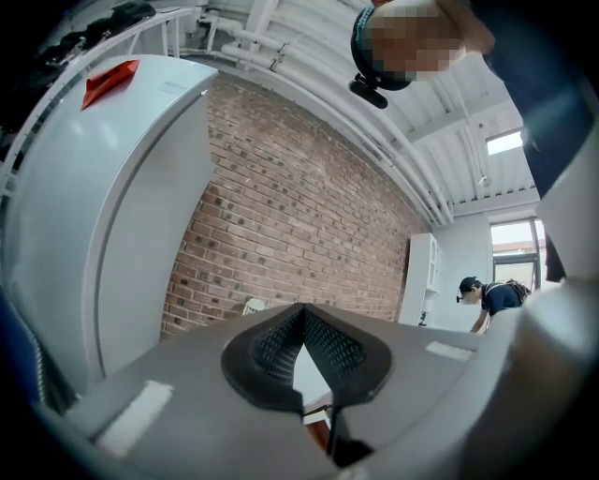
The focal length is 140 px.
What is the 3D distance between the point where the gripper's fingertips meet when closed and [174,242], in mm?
631

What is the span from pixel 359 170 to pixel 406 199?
1.01 metres

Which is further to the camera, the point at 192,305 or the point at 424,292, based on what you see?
the point at 424,292

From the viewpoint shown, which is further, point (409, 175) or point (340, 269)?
point (409, 175)

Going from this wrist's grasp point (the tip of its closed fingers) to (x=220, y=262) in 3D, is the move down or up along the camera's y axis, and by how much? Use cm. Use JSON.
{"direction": "down", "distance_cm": 7.2}

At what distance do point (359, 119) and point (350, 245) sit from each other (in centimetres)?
107.5

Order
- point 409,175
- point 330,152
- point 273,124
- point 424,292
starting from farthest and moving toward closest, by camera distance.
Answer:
point 409,175 > point 424,292 > point 330,152 > point 273,124

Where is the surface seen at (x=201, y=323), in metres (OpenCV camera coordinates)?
(-0.521, 0.454, 0.589)

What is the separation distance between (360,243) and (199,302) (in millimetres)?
1184

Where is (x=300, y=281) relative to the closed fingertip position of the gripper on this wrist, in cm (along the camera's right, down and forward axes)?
(-0.6, 22.1, 75.3)

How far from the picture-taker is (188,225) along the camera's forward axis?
0.61 metres

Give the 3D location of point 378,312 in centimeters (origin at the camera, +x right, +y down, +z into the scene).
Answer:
(76.8, 73.8, 119.8)

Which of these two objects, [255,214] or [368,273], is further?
[368,273]

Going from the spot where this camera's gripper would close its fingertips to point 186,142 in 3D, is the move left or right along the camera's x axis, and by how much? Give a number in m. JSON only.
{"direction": "left", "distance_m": 0.311}

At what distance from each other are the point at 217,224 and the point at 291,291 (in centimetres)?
56.8

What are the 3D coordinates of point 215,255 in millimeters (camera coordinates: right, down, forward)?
(-436, 91, 663)

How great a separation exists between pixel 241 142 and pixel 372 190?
120.2 cm

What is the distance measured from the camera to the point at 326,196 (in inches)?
39.47

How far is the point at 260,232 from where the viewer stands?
0.78 meters

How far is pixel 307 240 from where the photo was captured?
0.91 metres

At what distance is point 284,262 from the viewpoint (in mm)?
825

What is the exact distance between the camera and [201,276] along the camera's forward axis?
62.2 centimetres

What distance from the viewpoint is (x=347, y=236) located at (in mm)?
1066

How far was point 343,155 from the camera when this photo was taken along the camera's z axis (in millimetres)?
1144

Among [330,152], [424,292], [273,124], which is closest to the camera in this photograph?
[273,124]

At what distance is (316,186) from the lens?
0.97 metres

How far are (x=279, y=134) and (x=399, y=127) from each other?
4.400ft
